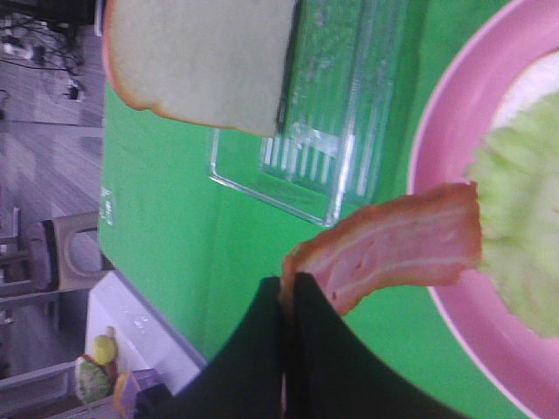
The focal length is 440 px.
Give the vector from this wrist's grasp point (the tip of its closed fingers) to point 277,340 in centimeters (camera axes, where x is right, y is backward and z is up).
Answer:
(0.0, 3.3, 0.2)

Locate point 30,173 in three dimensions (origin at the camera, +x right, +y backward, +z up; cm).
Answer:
(-180.5, -320.1, 14.5)

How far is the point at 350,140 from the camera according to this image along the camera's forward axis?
0.826ft

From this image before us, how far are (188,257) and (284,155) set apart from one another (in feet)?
0.600

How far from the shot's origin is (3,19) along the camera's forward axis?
8.767 feet

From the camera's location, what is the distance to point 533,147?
0.197 m

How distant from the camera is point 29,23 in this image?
2660 mm

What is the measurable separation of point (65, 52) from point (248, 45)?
274.6 cm

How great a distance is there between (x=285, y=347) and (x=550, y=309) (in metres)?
0.155

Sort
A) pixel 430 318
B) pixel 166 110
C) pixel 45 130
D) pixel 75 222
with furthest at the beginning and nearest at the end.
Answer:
pixel 45 130 > pixel 75 222 > pixel 166 110 > pixel 430 318

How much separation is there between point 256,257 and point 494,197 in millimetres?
219

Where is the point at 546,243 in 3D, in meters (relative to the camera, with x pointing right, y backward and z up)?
(0.118, -0.194, -0.022)

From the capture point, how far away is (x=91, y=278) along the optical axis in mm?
1708

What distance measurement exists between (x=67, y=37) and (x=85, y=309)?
1.579 m

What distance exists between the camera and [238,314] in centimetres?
40.6

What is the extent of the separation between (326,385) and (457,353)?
215 mm

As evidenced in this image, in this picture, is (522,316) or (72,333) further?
(72,333)

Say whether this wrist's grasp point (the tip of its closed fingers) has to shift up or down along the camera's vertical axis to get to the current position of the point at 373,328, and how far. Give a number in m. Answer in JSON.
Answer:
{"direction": "down", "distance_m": 0.060}

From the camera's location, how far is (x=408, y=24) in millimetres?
269

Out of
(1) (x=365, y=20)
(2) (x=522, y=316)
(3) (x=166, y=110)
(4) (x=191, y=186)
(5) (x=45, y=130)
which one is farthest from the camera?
(5) (x=45, y=130)

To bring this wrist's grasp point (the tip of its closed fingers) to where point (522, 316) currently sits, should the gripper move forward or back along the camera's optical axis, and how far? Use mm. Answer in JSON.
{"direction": "forward", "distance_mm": 89}

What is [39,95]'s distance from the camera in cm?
303.4

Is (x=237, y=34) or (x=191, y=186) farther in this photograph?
(x=191, y=186)

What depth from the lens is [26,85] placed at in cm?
322.4

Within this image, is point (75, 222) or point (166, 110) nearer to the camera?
point (166, 110)

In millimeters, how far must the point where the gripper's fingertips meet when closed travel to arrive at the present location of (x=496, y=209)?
138

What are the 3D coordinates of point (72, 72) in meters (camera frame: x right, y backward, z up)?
(-1.206, -2.581, 0.711)
